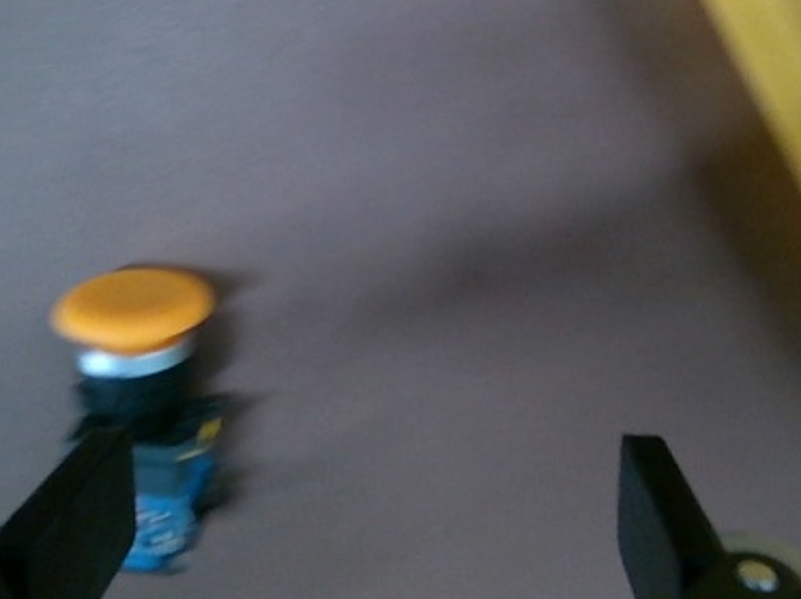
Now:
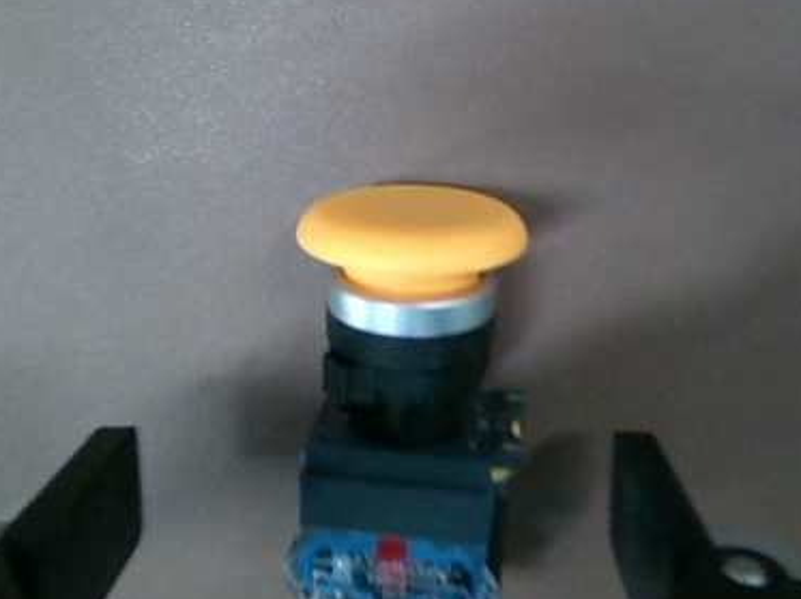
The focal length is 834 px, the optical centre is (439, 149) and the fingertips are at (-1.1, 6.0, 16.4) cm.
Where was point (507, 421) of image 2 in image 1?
[205, 419]
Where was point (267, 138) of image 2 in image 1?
[48, 236]
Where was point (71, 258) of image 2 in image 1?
out of view
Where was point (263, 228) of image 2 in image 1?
[47, 295]
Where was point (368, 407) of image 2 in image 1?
[108, 416]
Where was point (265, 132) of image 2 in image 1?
[49, 230]
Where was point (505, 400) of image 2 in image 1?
[205, 405]
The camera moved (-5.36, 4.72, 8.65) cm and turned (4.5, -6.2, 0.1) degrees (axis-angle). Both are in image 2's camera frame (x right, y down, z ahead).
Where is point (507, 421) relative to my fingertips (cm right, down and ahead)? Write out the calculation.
Same point in image 1: (205, 419)
Lens distortion: small
Corrected for the turn = (205, 419) rotated by (-4.5, 6.2, -0.1) degrees = (295, 486)
Disparity in x = 295 - 507 = -212 px
Pixels from centre = 295 - 439 = -144 px
Depth = (focal length * move right - pixels from centre * move ahead) / disparity = (834 * (-5.36) - (-144) * 8.65) / (-212) = (-4470.24 - (-1245.6)) / (-212) = -3224.64 / (-212) = 15.2 cm
Right of the camera = (x - centre x) * depth / focal length = (507 - 439) * 15.2 / 834 = 1.2 cm
Down from the camera = (y - centre y) * depth / focal length = (421 - 149) * 15.2 / 834 = 5.0 cm
Offset = (right, down, depth) - fingertips = (1.2, 5.0, 15.2) - (-1.1, 6.0, 16.4) = (2.3, -1.0, -1.2) cm
Would the fingertips close on that exact spot? maybe
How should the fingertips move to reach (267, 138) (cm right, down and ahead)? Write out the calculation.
Same point in image 1: (48, 236)
Lens distortion: small
Corrected for the turn = (48, 236) rotated by (-4.5, 6.2, -0.1) degrees = (150, 298)
Disparity in y = 298 - 138 = 160 px
Pixels from centre = 298 - 149 = 149 px
Depth = (focal length * move down - pixels from centre * move ahead) / disparity = (834 * 4.72 - 149 * 8.65) / 160 = (3936.48 - 1288.85) / 160 = 2647.63 / 160 = 16.5 cm
Right of the camera = (x - centre x) * depth / focal length = (267 - 439) * 16.5 / 834 = -3.4 cm
Down from the camera = (y - centre y) * depth / focal length = (138 - 149) * 16.5 / 834 = -0.2 cm
Offset = (right, down, depth) - fingertips = (-3.4, -0.2, 16.5) - (-1.1, 6.0, 16.4) = (-2.3, -6.2, 0.1) cm
Would the fingertips close on that exact spot? no
